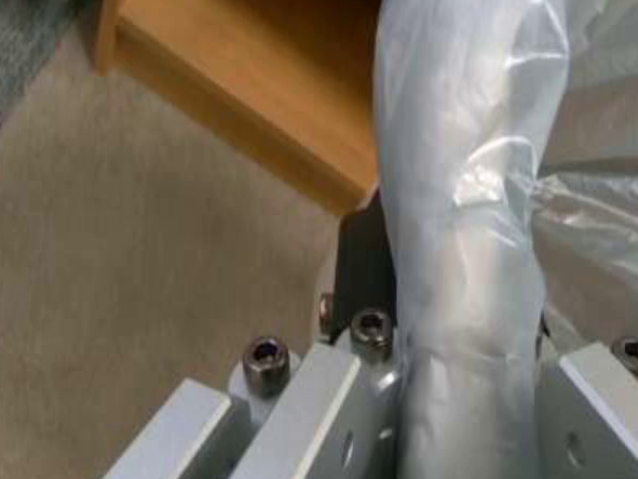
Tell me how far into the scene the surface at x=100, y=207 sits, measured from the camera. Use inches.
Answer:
18.2 in
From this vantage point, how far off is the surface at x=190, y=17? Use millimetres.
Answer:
488 mm
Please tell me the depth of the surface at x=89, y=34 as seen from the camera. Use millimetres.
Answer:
504 mm
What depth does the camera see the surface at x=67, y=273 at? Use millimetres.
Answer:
437 mm
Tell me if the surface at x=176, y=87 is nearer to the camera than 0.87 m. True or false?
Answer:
true
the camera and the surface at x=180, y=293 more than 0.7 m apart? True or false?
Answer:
false
